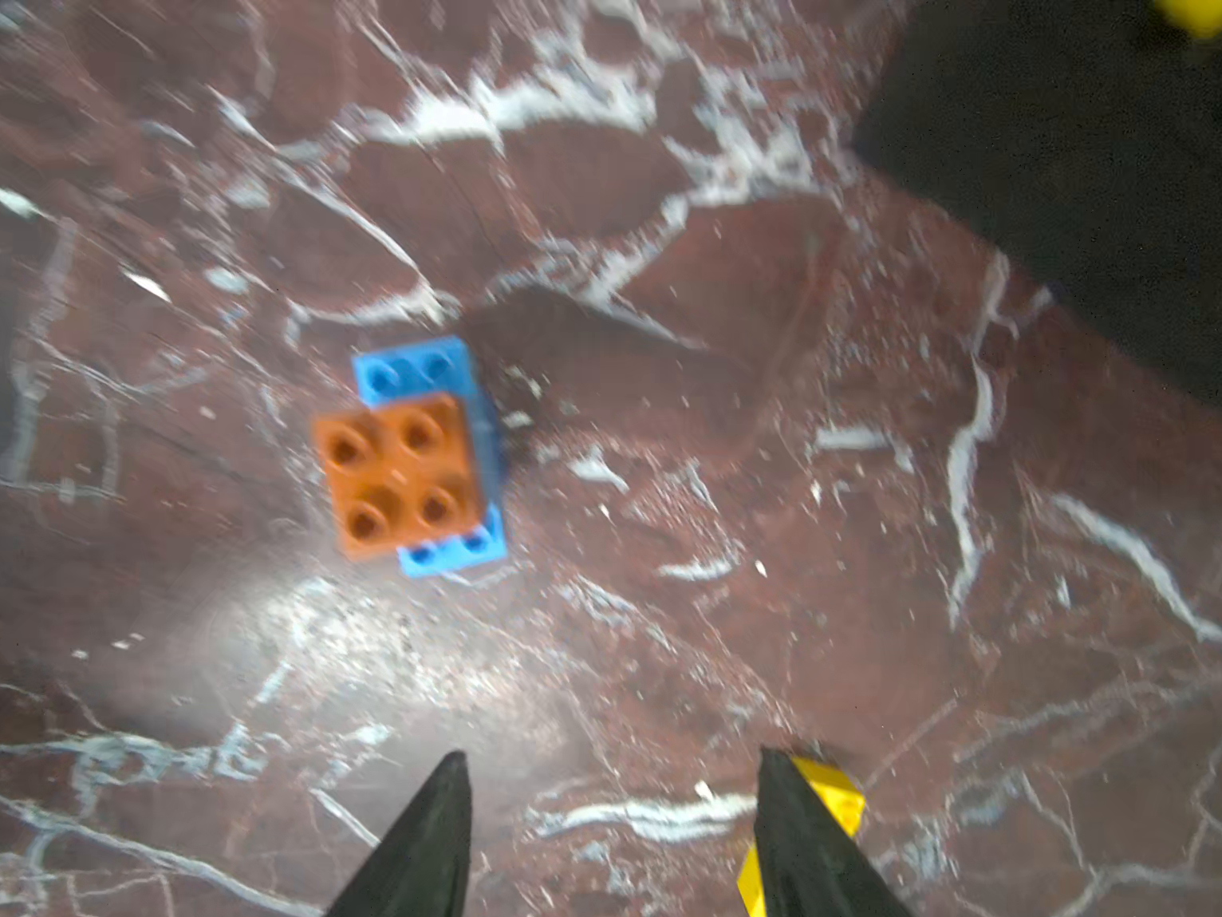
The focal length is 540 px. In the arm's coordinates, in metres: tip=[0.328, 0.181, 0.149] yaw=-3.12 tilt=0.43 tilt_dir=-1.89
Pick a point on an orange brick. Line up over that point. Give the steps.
Orange brick: pixel (399, 464)
Spot straight below the gripper: (567, 577)
Offset right in the image ≈ -0.045 m
Offset up in the image ≈ 0.050 m
Image right, in the arm's axes = (cos(yaw), sin(yaw)) = (cos(-3.12), sin(-3.12)) = (-1.000, -0.022)
Image up, in the arm's axes = (-sin(yaw), cos(yaw)) = (0.022, -1.000)
Move = offset right · image right + offset up · image up = -0.045 · (-1.000, -0.022) + 0.050 · (0.022, -1.000) = (0.046, -0.049) m
New position = tip + move = (0.328, 0.181) + (0.046, -0.049) = (0.374, 0.132) m
Length of the move = √(0.046² + (-0.049)²) = 0.067 m
Lined up to begin with (within 0.02 m)? 0.067 ≥ 0.02, so no
